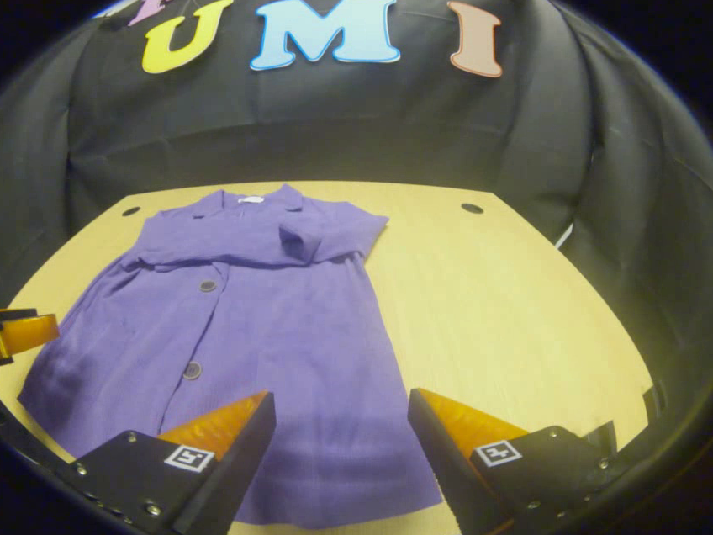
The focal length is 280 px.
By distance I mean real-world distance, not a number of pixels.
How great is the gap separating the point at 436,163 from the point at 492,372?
0.599 meters

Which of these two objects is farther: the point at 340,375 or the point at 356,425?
the point at 340,375

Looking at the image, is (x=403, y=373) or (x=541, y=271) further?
(x=541, y=271)

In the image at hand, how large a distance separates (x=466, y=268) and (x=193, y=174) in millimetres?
727

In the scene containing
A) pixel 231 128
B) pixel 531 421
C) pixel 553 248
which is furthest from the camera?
pixel 231 128

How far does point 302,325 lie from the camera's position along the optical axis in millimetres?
270

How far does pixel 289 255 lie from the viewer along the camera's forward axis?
1.163 feet

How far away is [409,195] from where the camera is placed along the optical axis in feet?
2.047

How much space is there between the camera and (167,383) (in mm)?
186

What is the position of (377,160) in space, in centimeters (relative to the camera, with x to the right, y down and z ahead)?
(5.5, -30.9, 63.7)

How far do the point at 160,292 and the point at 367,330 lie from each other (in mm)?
272

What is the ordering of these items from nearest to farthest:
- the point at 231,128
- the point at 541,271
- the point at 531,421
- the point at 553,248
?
the point at 531,421 < the point at 541,271 < the point at 553,248 < the point at 231,128

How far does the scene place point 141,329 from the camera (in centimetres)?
23.2

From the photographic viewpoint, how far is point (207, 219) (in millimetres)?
452

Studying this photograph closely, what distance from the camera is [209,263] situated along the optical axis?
339mm

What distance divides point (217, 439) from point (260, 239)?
331mm

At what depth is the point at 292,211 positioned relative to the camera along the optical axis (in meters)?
0.495

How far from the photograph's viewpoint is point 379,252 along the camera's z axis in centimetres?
40.8

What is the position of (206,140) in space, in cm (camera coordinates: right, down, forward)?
(-38.9, -38.5, 56.0)

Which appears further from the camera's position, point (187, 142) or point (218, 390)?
point (187, 142)

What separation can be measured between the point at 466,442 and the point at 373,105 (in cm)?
68.4

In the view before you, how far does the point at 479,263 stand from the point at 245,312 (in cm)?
35.0

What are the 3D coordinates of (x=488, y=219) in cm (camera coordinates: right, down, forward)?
(29.7, -12.1, 54.5)
